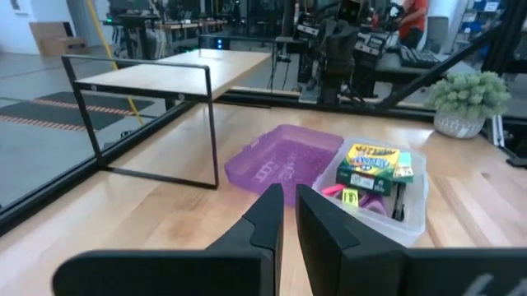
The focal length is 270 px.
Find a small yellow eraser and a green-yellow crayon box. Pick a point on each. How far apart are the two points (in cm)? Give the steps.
Small yellow eraser: at (350, 193), depth ≈ 35.7 cm
Green-yellow crayon box: at (366, 168), depth ≈ 36.6 cm
Gap across the image ≈ 4.2 cm
Depth gap = 36.6 − 35.7 = 0.9 cm
Total distance = √(gap across the image² + depth gap²) = √(4.2² + 0.9²) = 4.3 cm
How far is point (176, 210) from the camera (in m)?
0.35
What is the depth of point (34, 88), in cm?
355.7
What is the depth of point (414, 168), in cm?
41.5
